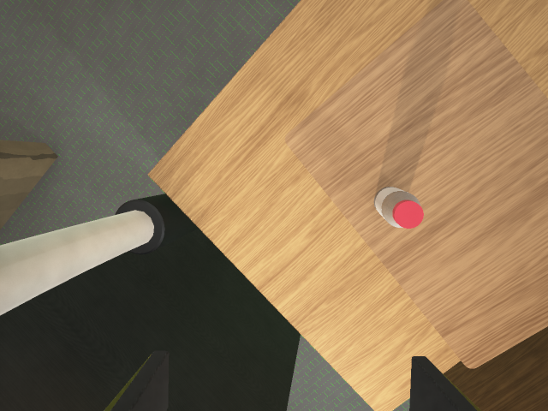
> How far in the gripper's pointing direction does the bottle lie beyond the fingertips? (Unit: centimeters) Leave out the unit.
23.2
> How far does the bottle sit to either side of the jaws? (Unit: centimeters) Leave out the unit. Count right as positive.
13.1
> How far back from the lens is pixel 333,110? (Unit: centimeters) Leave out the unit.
48.9
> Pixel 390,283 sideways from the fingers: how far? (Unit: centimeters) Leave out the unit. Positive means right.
17.2
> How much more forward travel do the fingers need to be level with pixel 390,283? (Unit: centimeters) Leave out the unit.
36.6
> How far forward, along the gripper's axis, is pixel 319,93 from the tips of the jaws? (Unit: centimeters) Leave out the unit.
36.1
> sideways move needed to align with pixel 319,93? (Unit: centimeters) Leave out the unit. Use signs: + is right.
6.4
